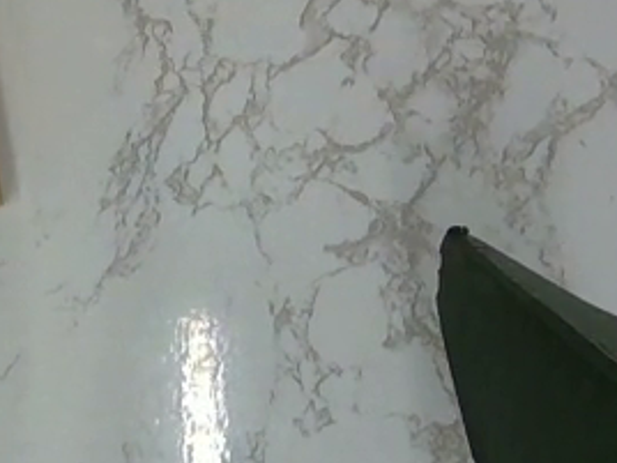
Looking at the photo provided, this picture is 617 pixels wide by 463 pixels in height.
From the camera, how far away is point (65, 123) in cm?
32.1

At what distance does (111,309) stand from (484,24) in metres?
0.157

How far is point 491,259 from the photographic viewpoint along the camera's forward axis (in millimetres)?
134

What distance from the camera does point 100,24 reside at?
0.323m

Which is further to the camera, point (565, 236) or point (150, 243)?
point (150, 243)

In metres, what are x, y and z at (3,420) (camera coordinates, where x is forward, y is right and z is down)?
(0.313, -0.107, 0.066)

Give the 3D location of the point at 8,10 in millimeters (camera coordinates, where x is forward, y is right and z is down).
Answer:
(333, -116, -86)

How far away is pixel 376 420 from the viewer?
11.26 inches

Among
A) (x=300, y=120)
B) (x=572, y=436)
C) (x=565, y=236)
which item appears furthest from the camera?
(x=300, y=120)

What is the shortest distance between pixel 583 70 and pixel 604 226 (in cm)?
4.9

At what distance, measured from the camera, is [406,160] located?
0.961 ft

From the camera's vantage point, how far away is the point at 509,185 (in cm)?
28.5

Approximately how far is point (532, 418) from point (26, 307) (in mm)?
237

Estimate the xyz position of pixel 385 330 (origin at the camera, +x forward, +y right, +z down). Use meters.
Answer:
(0.288, 0.023, 0.030)

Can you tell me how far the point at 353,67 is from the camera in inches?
11.82

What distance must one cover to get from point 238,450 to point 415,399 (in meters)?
0.058

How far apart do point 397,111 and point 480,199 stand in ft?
0.126

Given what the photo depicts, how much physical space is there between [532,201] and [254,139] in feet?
0.300

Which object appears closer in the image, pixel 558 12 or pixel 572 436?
pixel 572 436

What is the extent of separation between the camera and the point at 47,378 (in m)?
0.311

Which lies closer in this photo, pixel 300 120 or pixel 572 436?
pixel 572 436

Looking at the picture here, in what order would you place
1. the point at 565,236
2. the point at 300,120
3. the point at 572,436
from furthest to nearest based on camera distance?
the point at 300,120 > the point at 565,236 > the point at 572,436

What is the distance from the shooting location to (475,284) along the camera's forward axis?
5.34 inches
